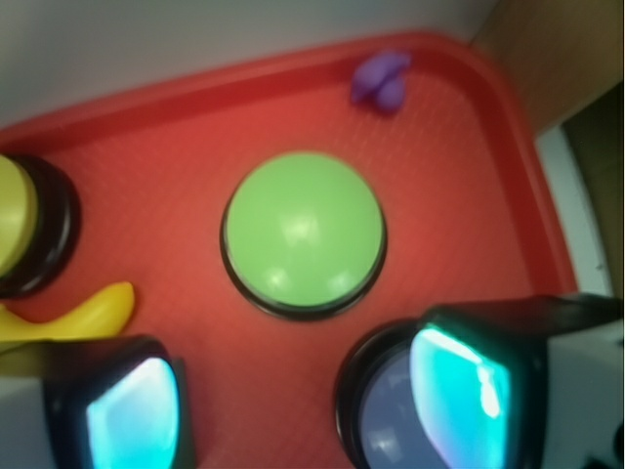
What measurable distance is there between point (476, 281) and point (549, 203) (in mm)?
59

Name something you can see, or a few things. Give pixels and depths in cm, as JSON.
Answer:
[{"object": "green button", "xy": [304, 232], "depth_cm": 14.2}, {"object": "blue button", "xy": [391, 420], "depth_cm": 13.4}]

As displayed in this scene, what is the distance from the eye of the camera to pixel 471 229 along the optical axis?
7.04 inches

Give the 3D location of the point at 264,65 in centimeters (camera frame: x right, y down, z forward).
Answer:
(-1.9, -9.9, 18.2)

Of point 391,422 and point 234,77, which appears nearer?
point 391,422

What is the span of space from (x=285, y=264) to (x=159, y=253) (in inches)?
3.17

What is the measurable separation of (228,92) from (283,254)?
0.11 metres

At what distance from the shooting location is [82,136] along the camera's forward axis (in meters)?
0.19

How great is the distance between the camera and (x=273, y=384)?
0.547ft

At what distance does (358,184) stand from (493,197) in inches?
3.61

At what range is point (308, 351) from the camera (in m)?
0.17

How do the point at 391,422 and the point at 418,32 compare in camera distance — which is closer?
the point at 391,422

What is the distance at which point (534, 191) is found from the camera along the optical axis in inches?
6.65

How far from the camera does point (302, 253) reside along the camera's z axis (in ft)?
0.46

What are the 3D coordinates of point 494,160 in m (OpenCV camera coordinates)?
(0.117, -0.046, 0.185)

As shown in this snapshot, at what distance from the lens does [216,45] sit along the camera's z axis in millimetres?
170

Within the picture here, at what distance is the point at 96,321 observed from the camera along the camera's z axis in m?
0.16
